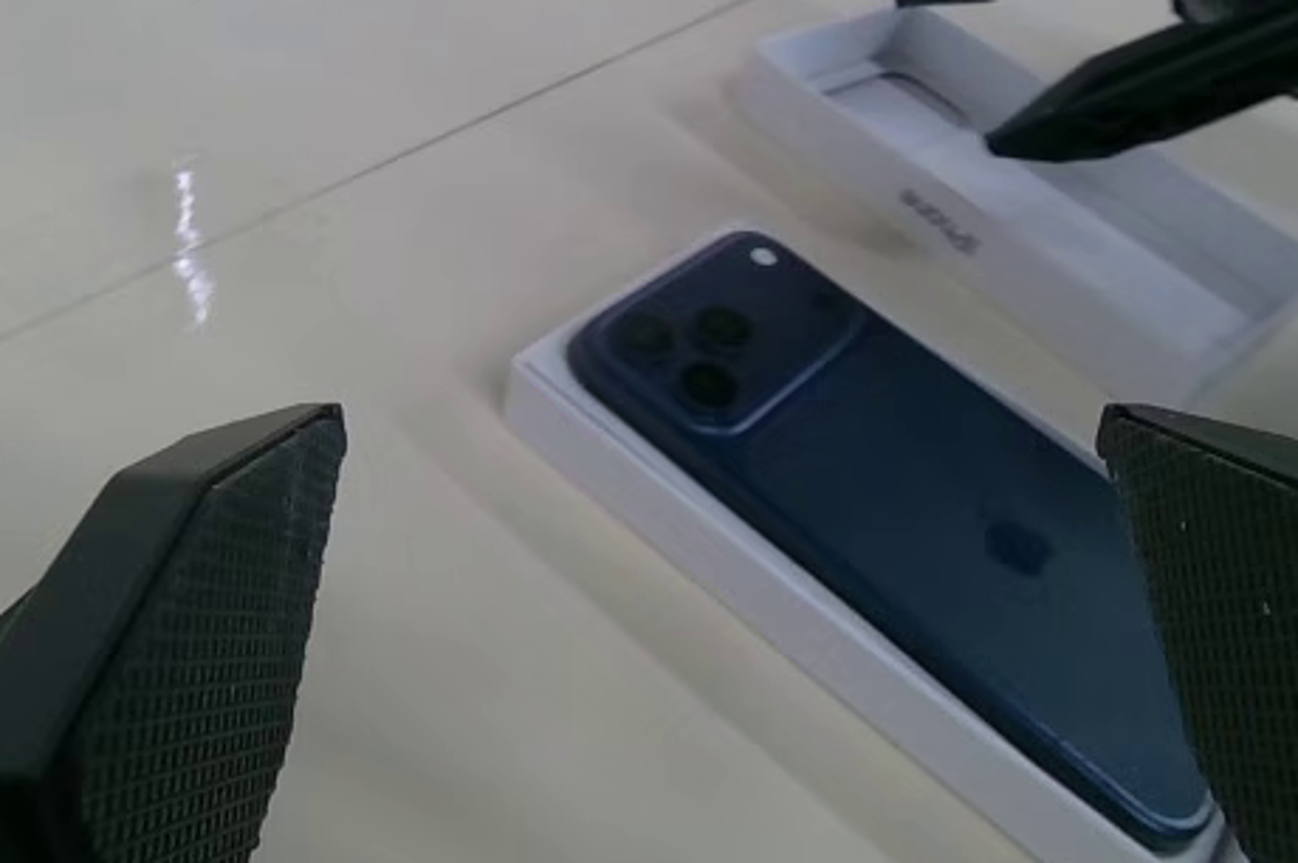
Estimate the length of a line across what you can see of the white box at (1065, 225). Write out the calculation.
Physical size ≈ 17.9 cm
Edges: (783, 37), (1251, 349)
Apparent size = sqrt((1251 - 783)^2 + (349 - 37)^2) = 562 px
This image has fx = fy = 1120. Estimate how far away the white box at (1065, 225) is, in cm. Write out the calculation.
Distance from the camera = focal length * physical size / apparent size = 1120 * 17.9 / 562 = 35.7 cm
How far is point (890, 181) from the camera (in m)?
0.348
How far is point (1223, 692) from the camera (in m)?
0.083
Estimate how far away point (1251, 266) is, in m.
0.357
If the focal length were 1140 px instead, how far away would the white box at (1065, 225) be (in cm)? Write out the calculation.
Distance from the camera = focal length * physical size / apparent size = 1140 * 17.9 / 562 = 36.3 cm
